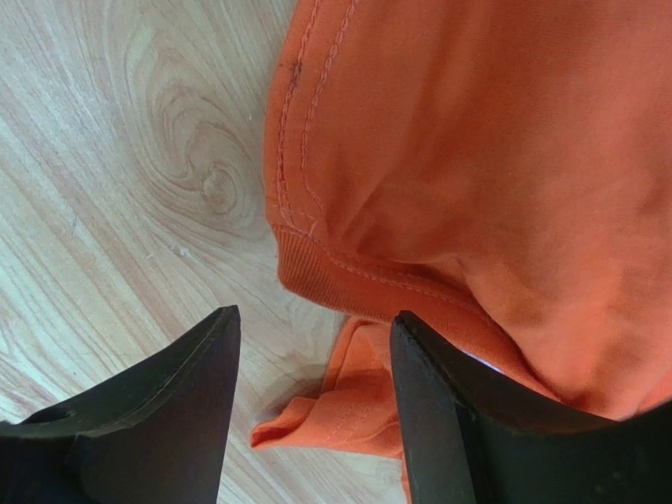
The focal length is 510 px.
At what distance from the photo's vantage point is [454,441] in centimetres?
7.9

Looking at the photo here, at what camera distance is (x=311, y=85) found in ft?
0.441

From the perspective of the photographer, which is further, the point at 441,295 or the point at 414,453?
the point at 441,295

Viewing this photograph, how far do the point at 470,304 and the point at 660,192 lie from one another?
2.56 inches

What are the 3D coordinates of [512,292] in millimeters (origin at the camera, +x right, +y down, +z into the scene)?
(53, 12, 154)

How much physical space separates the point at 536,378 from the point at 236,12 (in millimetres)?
147

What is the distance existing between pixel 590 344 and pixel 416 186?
0.243 ft

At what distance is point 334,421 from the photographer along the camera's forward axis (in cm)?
21.0

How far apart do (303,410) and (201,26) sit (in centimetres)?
15.6

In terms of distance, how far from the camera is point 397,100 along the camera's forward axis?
141 mm

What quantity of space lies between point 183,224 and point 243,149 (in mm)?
31

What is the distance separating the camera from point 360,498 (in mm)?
296

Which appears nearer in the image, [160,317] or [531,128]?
[531,128]

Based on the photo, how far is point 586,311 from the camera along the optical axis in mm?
152

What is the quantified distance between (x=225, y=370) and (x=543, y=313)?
95mm

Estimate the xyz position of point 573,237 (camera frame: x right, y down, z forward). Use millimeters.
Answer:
(63, -4, 138)

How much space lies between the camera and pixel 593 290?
0.481 ft

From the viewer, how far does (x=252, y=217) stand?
0.159 m

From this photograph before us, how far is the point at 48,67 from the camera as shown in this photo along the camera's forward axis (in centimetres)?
12.0

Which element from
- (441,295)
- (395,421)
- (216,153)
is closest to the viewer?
(216,153)

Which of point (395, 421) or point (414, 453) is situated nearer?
point (414, 453)

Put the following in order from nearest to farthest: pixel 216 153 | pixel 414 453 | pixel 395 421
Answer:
pixel 414 453 < pixel 216 153 < pixel 395 421

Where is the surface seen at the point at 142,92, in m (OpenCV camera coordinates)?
(-0.050, -0.041, 0.128)
